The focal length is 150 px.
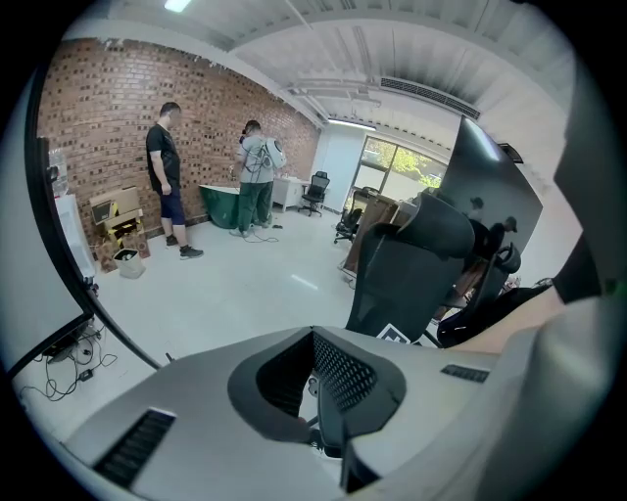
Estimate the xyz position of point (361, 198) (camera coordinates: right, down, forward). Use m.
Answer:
(0.748, -0.774, 2.267)

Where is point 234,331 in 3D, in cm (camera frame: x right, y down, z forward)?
(-59.8, 64.1, 94.1)

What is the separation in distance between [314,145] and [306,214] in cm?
220.2

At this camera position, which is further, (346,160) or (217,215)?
(346,160)

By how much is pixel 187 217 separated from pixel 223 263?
118.2cm

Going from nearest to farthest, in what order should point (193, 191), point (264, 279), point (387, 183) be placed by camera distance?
point (264, 279) → point (193, 191) → point (387, 183)

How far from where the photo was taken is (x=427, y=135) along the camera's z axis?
7.555 ft

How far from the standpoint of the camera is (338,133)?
3.58 meters

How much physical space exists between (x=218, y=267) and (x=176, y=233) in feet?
1.94

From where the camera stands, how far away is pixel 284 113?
8.080ft

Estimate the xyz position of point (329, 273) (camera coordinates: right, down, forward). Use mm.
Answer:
(193, 352, 1863)

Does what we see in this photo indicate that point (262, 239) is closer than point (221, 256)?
No

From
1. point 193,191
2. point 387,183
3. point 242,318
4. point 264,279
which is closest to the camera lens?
point 242,318

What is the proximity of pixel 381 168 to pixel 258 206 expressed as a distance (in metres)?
3.25

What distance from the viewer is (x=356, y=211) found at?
2.35 metres

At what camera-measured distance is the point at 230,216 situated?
2.01 metres

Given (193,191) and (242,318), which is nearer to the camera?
(242,318)

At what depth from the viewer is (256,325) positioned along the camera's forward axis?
3.403ft

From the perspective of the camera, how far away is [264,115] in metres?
2.12

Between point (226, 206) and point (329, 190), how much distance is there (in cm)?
310.8

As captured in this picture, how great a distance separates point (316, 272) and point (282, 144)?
114.29 inches

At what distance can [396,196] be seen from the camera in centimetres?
349.0

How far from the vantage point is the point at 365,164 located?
3.60 metres
